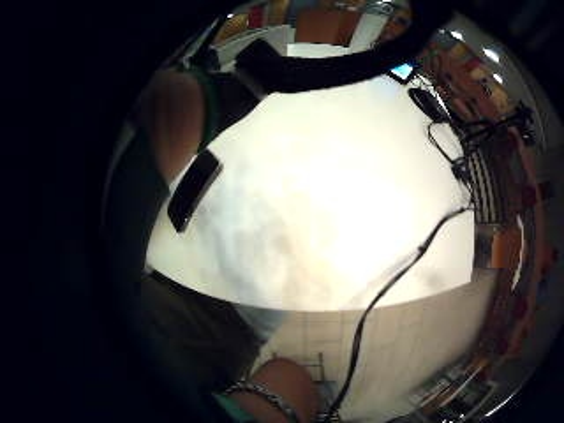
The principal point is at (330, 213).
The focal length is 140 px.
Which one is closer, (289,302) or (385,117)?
(289,302)

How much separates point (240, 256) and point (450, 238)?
1.320 feet

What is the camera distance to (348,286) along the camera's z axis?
0.656ft

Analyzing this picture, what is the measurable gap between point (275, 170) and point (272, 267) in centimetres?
14.2

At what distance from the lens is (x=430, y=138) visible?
0.260 metres

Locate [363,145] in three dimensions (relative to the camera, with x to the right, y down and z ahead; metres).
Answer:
(0.058, -0.118, 0.230)

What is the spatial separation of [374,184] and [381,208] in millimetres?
41

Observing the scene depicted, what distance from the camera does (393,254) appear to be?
217 millimetres

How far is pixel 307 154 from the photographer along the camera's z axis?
21.2cm

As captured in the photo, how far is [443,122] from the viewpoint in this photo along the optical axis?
0.921 feet

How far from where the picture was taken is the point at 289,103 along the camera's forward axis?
22.0 cm

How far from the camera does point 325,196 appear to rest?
8.23 inches

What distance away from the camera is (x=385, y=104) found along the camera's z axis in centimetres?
25.7

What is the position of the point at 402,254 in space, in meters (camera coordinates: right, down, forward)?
(0.122, 0.070, 0.220)

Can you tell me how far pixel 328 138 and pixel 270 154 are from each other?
99 millimetres

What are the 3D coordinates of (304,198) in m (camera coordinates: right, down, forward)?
(-0.038, -0.021, 0.204)

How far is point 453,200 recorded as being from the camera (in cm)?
25.6

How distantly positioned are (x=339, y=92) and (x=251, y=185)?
0.266 meters

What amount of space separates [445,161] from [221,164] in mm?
466
